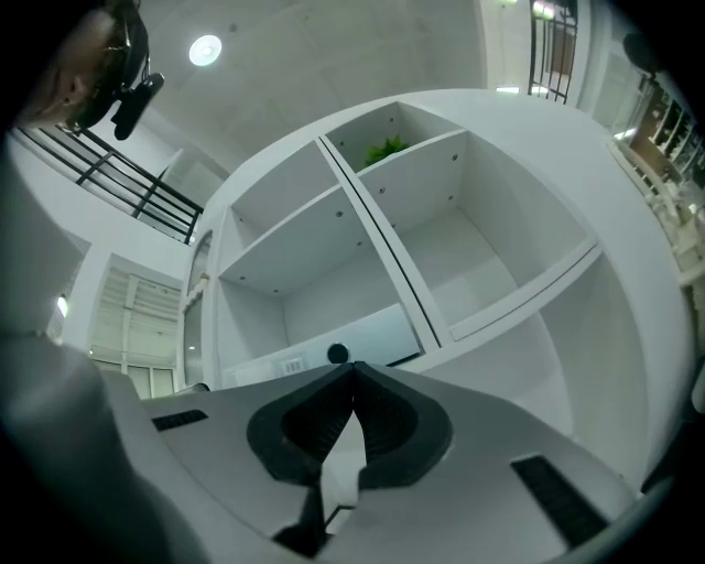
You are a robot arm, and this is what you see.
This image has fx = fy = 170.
- distance camera the spot at column 215, row 277
- That's 36.8 centimetres.
- Depth reading at the spot at column 285, row 195?
- Roughly 56.8 centimetres.
- Of the spot at column 418, row 360 and the spot at column 323, row 306, which lies nearer to the camera?
- I'd say the spot at column 418, row 360.
- Which one is less deep in the scene, the spot at column 465, row 273 or the spot at column 495, row 312?
- Closer: the spot at column 495, row 312
- How far away from the viewer does the spot at column 434, row 271 sit?
- Looks like 40.7 centimetres.
